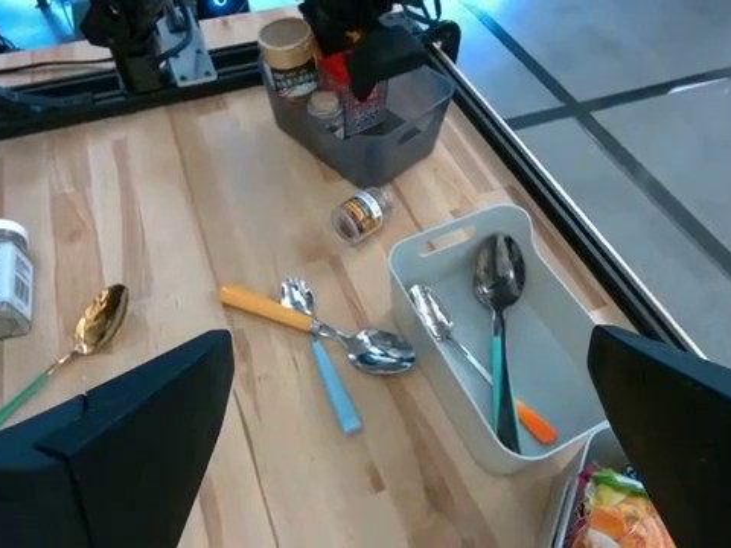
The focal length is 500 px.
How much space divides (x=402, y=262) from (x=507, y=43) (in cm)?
221.9

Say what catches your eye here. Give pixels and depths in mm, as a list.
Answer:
- blue handle (337, 390): 409 mm
- yellow handle (265, 305): 449 mm
- white tray (561, 379): 424 mm

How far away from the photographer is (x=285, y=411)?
407 millimetres

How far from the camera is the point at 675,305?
4.778ft

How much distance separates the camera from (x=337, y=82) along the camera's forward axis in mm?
538

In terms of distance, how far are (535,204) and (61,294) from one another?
48.7cm

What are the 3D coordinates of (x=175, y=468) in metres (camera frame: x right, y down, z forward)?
(-0.031, 0.032, 0.083)

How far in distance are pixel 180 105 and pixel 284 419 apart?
1.428 ft

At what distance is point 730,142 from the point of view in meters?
1.904

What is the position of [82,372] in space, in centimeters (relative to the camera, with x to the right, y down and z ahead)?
(-23.9, 8.3, 42.3)

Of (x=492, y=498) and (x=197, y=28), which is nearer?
(x=492, y=498)

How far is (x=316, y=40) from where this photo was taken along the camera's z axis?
20.59 inches

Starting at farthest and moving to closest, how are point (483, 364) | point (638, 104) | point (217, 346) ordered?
point (638, 104), point (483, 364), point (217, 346)

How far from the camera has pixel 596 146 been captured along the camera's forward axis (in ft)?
6.102

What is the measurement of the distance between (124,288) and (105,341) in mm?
48

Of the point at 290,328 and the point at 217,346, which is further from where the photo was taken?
the point at 290,328

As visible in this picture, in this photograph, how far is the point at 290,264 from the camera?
0.491 metres

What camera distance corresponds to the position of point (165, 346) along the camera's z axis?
439 millimetres
